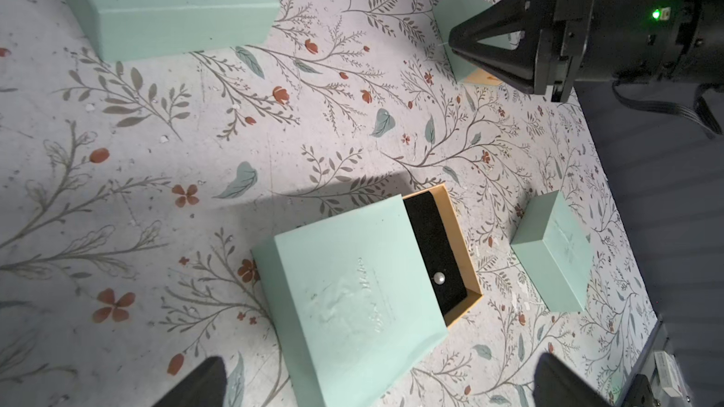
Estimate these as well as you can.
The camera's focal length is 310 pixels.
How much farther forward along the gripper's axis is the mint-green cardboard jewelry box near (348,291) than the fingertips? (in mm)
Approximately 63 millimeters.
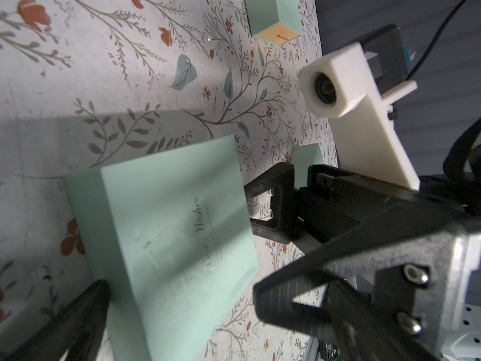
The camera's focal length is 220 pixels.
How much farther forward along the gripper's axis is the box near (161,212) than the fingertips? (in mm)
Approximately 15 millimeters.
